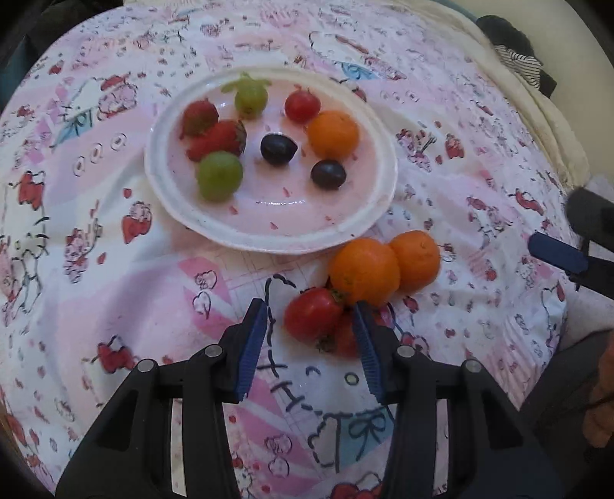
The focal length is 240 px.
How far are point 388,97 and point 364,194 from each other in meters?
0.149

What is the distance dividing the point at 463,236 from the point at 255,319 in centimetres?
18.7

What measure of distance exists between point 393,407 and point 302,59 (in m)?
0.331

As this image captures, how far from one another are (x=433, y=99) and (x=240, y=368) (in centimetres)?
34.6

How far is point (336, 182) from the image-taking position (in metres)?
0.172

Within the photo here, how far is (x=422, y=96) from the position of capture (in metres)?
0.236

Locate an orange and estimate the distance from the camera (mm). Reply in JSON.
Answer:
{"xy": [332, 134], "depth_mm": 168}

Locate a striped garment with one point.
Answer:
(517, 65)

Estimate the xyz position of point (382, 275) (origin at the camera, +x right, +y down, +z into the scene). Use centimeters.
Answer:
(4.2, 1.6, 12.9)

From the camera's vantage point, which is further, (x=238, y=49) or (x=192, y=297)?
(x=238, y=49)

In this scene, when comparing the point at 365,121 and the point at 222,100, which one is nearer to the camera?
the point at 222,100

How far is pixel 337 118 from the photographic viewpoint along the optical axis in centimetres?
16.7

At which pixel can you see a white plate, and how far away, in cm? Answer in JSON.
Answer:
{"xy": [383, 192], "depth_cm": 16.7}

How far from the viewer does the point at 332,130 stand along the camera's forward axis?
16.7 centimetres

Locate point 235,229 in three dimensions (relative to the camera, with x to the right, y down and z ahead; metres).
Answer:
(-0.043, -0.010, 0.135)

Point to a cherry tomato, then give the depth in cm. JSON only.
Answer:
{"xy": [302, 106], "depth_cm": 18.3}

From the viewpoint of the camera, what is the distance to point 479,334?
0.490 ft

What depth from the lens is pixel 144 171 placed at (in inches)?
5.39

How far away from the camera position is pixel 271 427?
3.97 inches

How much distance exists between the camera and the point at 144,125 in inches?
5.47

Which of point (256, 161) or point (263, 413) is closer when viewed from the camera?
point (263, 413)
